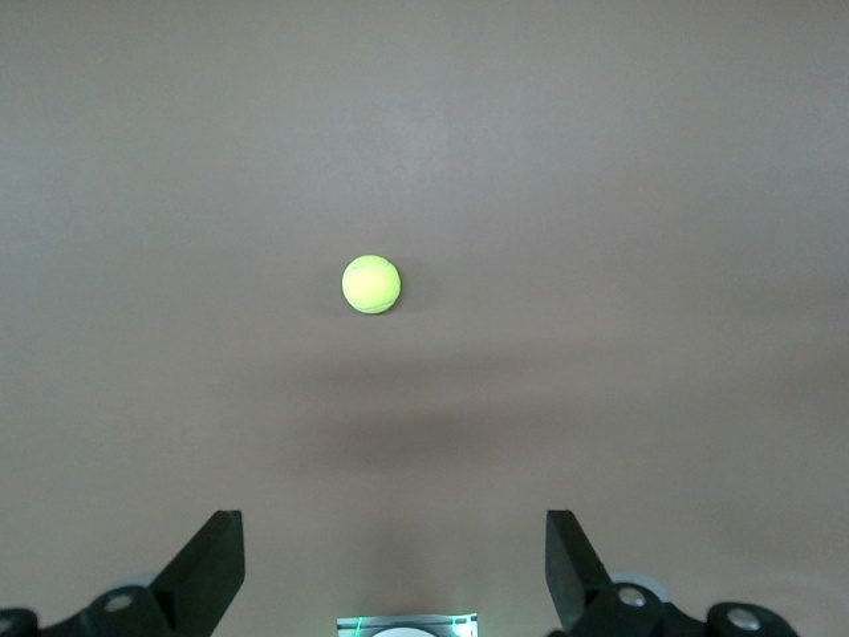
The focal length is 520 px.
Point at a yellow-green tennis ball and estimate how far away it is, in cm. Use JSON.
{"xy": [369, 279], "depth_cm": 57.5}
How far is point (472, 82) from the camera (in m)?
0.570
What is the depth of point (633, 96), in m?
0.572
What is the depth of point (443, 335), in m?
0.626
